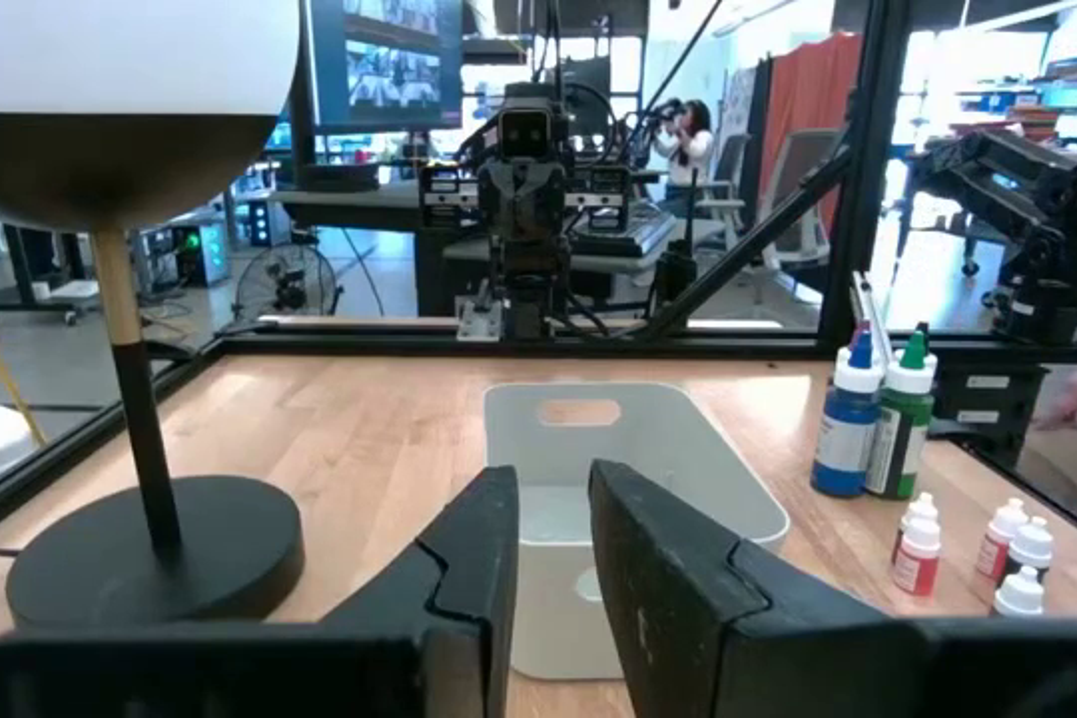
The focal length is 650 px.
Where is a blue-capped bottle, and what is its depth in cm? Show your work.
Location: (848, 425)
Edges: (835, 496), (866, 331)
Apparent size = sqrt((866 - 835)^2 + (496 - 331)^2) = 168 px
Real size ≈ 11.6 cm
Distance from the camera = focal length * real size / apparent size = 650 * 11.6 / 168 = 44.9 cm
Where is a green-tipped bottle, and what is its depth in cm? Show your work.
Location: (910, 375)
Edges: (889, 498), (919, 331)
Apparent size = sqrt((919 - 889)^2 + (498 - 331)^2) = 170 px
Real size ≈ 11.6 cm
Distance from the camera = focal length * real size / apparent size = 650 * 11.6 / 170 = 44.4 cm
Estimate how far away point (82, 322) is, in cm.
378.8
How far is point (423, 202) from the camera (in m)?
0.573
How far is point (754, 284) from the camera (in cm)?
338.7
